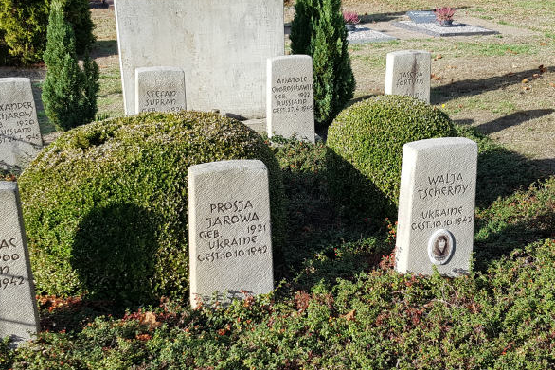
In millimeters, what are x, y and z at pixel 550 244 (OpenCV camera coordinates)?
(2447, 533, 5630)

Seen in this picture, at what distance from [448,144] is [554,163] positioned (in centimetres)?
354

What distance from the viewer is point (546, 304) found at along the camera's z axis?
480cm

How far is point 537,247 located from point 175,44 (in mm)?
6427

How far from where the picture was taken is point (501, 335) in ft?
14.8

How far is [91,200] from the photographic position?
4873mm

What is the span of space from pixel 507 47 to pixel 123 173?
12.6m

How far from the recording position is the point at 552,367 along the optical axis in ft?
13.9

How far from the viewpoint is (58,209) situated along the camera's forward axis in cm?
490

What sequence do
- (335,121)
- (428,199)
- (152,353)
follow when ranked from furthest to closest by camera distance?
1. (335,121)
2. (428,199)
3. (152,353)

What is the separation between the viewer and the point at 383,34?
17213 millimetres

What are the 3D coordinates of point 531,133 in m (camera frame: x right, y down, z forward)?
(3.72, -0.75, 9.12)

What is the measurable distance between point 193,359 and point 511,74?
409 inches

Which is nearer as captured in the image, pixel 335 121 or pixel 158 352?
pixel 158 352

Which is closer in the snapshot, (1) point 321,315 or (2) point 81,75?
(1) point 321,315

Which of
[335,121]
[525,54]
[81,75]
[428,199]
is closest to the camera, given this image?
[428,199]

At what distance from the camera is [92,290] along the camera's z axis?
5011 millimetres

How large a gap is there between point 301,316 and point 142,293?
1279 mm

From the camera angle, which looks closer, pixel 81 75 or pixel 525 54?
pixel 81 75

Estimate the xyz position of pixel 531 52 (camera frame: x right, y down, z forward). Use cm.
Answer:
(594, -309, 1448)

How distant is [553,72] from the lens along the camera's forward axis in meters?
12.5

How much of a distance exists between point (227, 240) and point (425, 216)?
65.7 inches

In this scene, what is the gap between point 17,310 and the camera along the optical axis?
15.0ft
